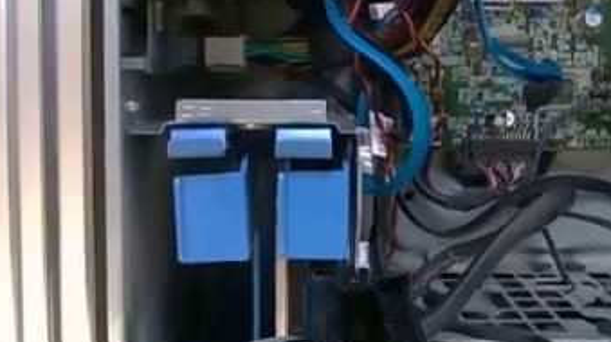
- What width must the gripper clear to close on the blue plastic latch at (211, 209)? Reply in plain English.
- The width across the blue plastic latch at (211, 209) works out to 0.021 meters.
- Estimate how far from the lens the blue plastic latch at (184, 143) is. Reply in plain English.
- The camera's distance to the blue plastic latch at (184, 143) comes out to 0.204 meters.
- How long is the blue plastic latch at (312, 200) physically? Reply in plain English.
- Taking its longest dimension, the blue plastic latch at (312, 200) measures about 0.039 meters.
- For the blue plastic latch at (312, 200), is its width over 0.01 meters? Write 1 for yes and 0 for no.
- 1
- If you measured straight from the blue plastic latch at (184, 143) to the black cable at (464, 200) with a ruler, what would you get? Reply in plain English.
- The blue plastic latch at (184, 143) and the black cable at (464, 200) sit about 0.181 meters from each other.
